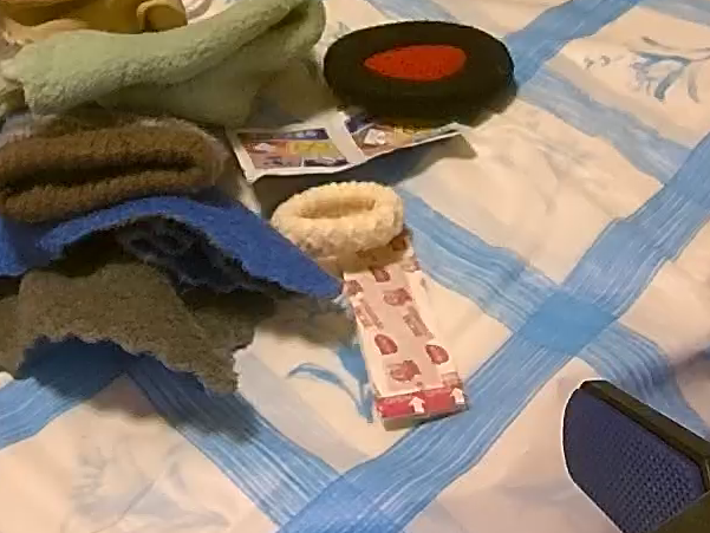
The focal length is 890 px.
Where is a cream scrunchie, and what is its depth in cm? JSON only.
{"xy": [340, 214], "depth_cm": 35.0}
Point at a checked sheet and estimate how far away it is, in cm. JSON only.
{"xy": [692, 128], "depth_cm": 37.5}
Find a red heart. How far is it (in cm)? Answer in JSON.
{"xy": [417, 66], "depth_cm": 41.1}
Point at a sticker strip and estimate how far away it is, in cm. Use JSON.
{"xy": [404, 326], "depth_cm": 31.6}
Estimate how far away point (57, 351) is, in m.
0.325
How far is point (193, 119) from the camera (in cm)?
37.0
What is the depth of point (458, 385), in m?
0.293
